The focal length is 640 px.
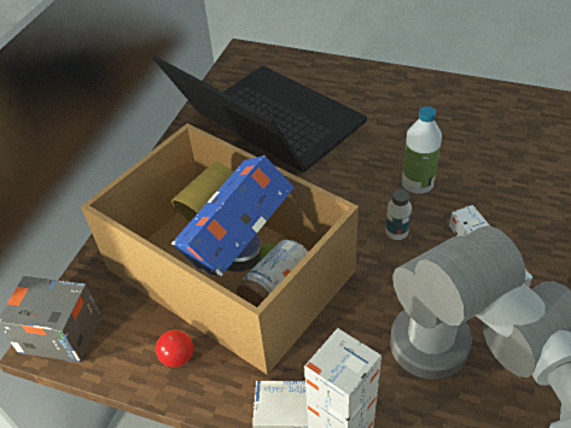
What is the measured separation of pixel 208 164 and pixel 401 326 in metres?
0.480

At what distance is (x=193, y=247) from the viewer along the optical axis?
0.965 metres

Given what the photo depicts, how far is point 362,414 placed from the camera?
860mm

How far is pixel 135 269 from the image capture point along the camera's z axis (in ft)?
3.631

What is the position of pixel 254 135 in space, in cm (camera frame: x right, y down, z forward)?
(-6.5, -16.3, 135.0)

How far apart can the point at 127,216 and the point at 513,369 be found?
2.301ft

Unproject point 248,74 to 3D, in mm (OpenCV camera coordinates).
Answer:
(-91, -344, 1606)

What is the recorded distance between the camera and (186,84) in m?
1.343

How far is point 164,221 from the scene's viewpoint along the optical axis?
1.267 meters

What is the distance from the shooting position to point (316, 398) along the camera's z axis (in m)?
0.834

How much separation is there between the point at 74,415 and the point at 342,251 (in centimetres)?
82.3

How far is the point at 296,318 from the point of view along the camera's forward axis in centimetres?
103.3

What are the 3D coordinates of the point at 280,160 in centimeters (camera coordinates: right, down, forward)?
(-1.0, -11.3, 138.3)

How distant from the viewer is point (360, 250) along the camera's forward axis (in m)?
1.201

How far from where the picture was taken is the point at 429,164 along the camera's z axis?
123.8cm

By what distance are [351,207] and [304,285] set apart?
14.9 centimetres

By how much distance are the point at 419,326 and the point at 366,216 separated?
338 millimetres

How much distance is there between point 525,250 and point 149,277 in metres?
0.682
